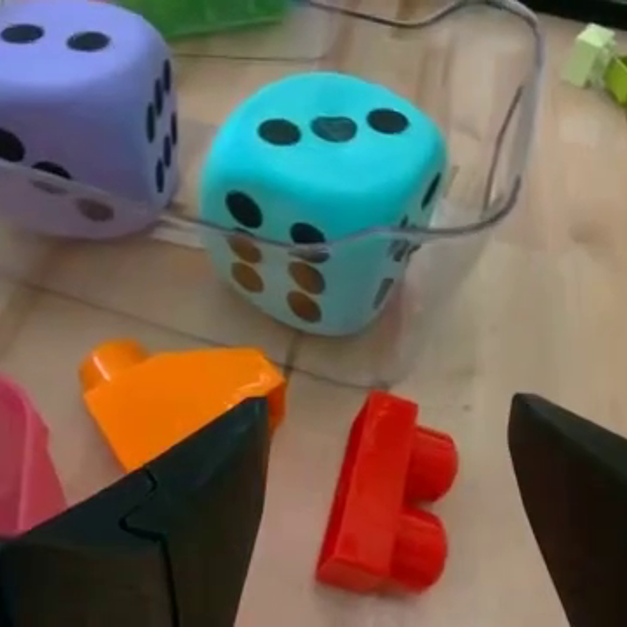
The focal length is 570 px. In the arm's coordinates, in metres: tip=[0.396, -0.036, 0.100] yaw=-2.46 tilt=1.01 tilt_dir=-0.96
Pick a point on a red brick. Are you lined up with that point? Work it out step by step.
Red brick: pixel (385, 493)
Spot straight below the gripper: (345, 544)
Error right in the image ~ 0.014 m
Error up in the image ~ 0.017 m
Image right, in the arm's axes = (cos(yaw), sin(yaw)) = (cos(-2.46), sin(-2.46)) = (-0.777, -0.630)
Image up, in the arm's axes = (-sin(yaw), cos(yaw)) = (0.630, -0.777)
Move = error right * image right + error up * image up = 0.014 * (-0.777, -0.630) + 0.017 * (0.630, -0.777) = (0.000, -0.022) m
Target = tip + move = (0.396, -0.036) + (0.000, -0.022) = (0.396, -0.058) m
Length of the move = sqrt(0.000**2 + (-0.022)**2) = 0.022 m
Lined up (within 0.02 m)? 0.022 >= 0.02, so no
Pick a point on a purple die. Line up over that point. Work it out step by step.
Purple die: pixel (61, 112)
Spot straight below the gripper: (345, 544)
Error right in the image ~ -0.115 m
Error up in the image ~ 0.145 m
Image right, in the arm's axes = (cos(yaw), sin(yaw)) = (cos(-2.46), sin(-2.46)) = (-0.777, -0.630)
Image up, in the arm's axes = (-sin(yaw), cos(yaw)) = (0.630, -0.777)
Move = error right * image right + error up * image up = -0.115 * (-0.777, -0.630) + 0.145 * (0.630, -0.777) = (0.181, -0.040) m
Target = tip + move = (0.396, -0.036) + (0.181, -0.040) = (0.577, -0.076) m
Length of the move = sqrt(0.181**2 + (-0.040)**2) = 0.185 m
Lined up to begin with (within 0.02 m)? 0.185 >= 0.02, so no
